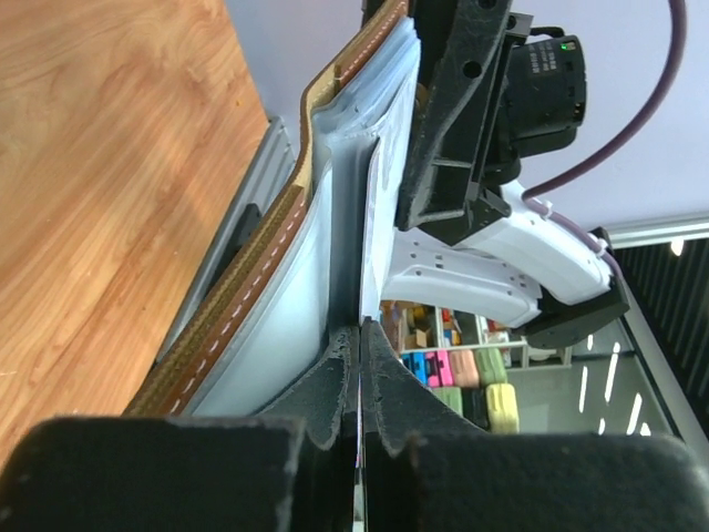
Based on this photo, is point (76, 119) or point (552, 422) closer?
point (76, 119)

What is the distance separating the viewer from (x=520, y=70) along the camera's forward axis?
0.284 m

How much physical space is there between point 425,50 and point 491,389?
412.7 centimetres

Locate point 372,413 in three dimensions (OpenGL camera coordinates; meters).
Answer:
(0.003, -0.024, -0.077)

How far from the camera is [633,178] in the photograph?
736mm

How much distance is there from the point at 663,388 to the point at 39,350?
4782 mm

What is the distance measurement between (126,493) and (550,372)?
4.836 m

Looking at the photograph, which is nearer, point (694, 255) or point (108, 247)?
point (108, 247)

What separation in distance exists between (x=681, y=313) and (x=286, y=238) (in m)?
4.720

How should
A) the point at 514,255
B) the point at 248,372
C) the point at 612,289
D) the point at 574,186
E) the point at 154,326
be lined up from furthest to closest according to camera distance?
the point at 574,186, the point at 612,289, the point at 514,255, the point at 154,326, the point at 248,372

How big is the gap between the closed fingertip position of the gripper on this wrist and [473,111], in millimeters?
124

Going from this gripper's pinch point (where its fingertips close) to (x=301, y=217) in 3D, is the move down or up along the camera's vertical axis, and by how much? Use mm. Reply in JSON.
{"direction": "up", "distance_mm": 29}

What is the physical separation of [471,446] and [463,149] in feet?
0.671

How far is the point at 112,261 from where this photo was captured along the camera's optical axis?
1.076ft

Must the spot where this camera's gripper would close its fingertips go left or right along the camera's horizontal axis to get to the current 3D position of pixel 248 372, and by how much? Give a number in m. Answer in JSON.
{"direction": "left", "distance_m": 0.022}

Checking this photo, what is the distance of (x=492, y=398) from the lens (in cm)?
397.1

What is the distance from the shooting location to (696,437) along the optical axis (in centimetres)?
373.7

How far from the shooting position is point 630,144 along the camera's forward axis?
69.6 cm

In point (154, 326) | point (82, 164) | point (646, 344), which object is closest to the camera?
point (82, 164)

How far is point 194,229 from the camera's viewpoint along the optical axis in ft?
1.434

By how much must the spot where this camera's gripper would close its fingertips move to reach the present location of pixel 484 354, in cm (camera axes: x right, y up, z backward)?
(119.7, -79.2, -421.8)

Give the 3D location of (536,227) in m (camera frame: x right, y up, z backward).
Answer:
(0.155, 0.033, -0.404)

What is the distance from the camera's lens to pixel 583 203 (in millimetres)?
774

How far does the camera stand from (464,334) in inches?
175.60

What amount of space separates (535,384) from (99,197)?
4.619 metres

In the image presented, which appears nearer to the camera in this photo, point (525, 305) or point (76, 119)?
point (76, 119)

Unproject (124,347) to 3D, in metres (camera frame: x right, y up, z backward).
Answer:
(-0.157, -0.056, -0.328)
